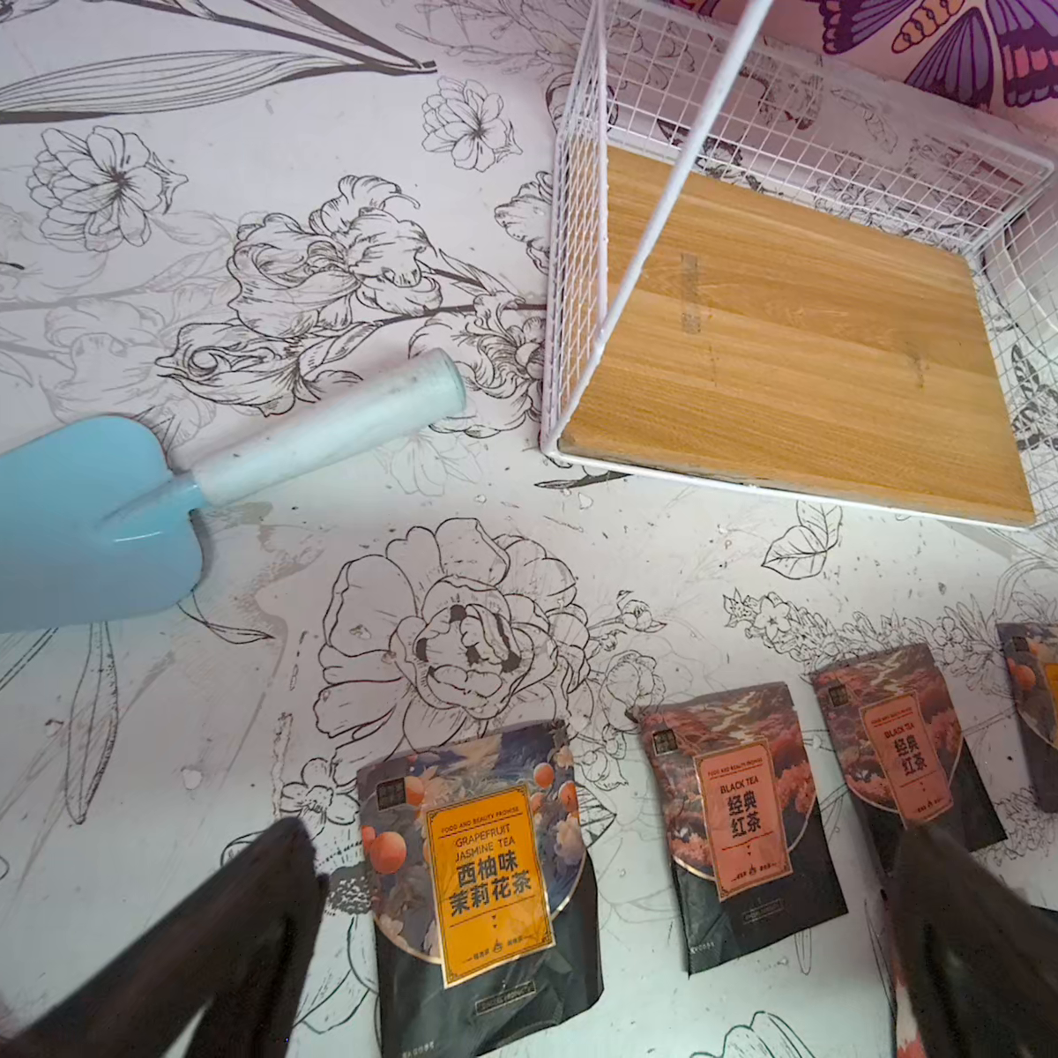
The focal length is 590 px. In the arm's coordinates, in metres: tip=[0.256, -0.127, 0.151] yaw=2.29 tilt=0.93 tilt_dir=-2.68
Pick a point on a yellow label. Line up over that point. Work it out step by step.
Yellow label: at (491, 890)
Going straight down, the gripper lands at: (486, 827)
Offset right in the picture ≈ 0.003 m
Offset up in the picture ≈ -0.019 m
Picture right, in the arm's axes = (cos(yaw), sin(yaw)) = (cos(2.29), sin(2.29)) = (-0.659, 0.752)
Picture up, in the arm's axes = (-sin(yaw), cos(yaw)) = (-0.752, -0.659)
Move = offset right * picture right + offset up * picture up = 0.003 * (-0.659, 0.752) + (-0.019) * (-0.752, -0.659) = (0.012, 0.015) m
Goal = tip + move = (0.256, -0.127) + (0.012, 0.015) = (0.268, -0.112) m
Length of the move = sqrt(0.012^2 + 0.015^2) = 0.019 m
Lined up to begin with (within 0.02 m)? 0.019 < 0.02, so yes
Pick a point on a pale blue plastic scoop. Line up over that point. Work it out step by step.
Pale blue plastic scoop: at (56, 538)
Going straight down, the gripper lands at: (486, 827)
Offset right in the picture ≈ -0.151 m
Offset up in the picture ≈ 0.084 m
Picture right, in the arm's axes = (cos(yaw), sin(yaw)) = (cos(2.29), sin(2.29)) = (-0.659, 0.752)
Picture up, in the arm's axes = (-sin(yaw), cos(yaw)) = (-0.752, -0.659)
Move = offset right * picture right + offset up * picture up = -0.151 * (-0.659, 0.752) + 0.084 * (-0.752, -0.659) = (0.036, -0.169) m
Goal = tip + move = (0.256, -0.127) + (0.036, -0.169) = (0.292, -0.296) m
Length of the move = sqrt(0.036^2 + (-0.169)^2) = 0.173 m
Lined up to begin with (within 0.02 m)? 0.173 >= 0.02, so no
